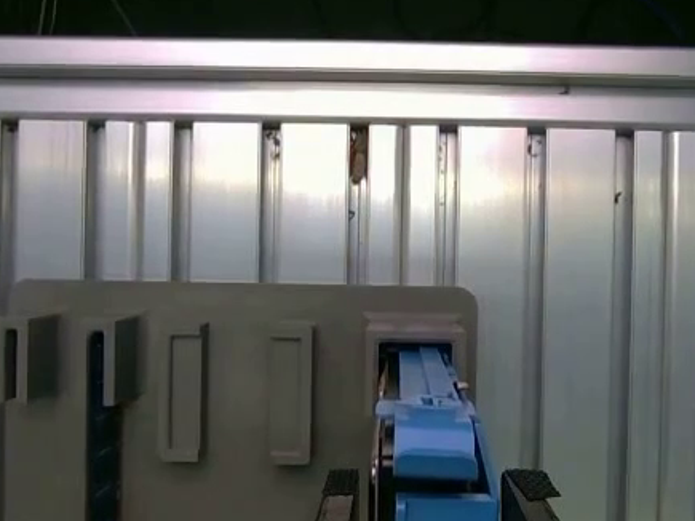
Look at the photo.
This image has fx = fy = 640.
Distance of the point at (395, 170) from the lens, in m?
The camera is 0.286 m from the point at (395, 170).
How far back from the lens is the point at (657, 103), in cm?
27.6 cm, roughly.
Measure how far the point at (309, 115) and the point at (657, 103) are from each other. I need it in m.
I'd say 0.158 m.
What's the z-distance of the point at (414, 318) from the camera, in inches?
Around 10.8 in.
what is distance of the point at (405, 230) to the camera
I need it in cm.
The camera is 28.7 cm from the point at (405, 230).
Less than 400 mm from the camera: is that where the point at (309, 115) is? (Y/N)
Y
